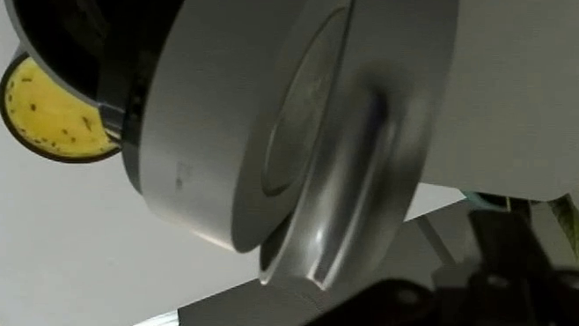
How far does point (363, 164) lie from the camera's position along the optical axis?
0.480 feet

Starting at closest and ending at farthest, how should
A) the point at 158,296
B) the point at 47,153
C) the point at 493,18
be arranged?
the point at 493,18 < the point at 47,153 < the point at 158,296

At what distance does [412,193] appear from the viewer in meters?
0.155

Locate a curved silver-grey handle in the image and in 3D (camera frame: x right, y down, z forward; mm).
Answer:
(395, 39), at (25, -29, 150)

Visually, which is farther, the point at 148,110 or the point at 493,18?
the point at 493,18

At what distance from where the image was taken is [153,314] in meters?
0.704

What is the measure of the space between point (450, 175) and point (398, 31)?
175 millimetres

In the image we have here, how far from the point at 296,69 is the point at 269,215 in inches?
1.92

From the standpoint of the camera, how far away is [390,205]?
0.152 m

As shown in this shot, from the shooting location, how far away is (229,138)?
16.1 centimetres

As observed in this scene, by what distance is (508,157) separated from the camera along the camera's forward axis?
31.4cm

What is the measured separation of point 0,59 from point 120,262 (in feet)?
0.723

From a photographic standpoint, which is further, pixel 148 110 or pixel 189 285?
pixel 189 285

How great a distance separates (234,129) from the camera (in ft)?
0.525

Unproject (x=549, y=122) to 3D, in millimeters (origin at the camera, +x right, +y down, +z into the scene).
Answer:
(130, -21, 309)

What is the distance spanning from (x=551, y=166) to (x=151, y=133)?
0.231m

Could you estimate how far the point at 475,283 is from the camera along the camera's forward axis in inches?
4.85

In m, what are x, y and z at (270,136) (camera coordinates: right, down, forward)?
(-0.004, -0.007, 0.168)
